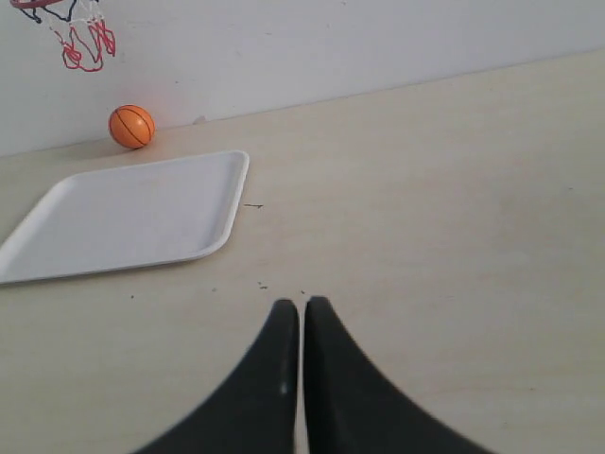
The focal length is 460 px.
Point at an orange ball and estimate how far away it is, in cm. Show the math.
Position in the image: (130, 122)
Opposite edges: (122, 145), (140, 108)
Apparent size = sqrt((140 - 122)**2 + (145 - 108)**2) = 41 px
True size ~ 5.8 cm
Depth = focal length * true size / apparent size = 460 * 5.8 / 41 = 65.1 cm
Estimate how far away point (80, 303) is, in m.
0.41
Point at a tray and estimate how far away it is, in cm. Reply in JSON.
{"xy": [166, 212], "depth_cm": 50.5}
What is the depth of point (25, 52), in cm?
63.9
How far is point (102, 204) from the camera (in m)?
0.55
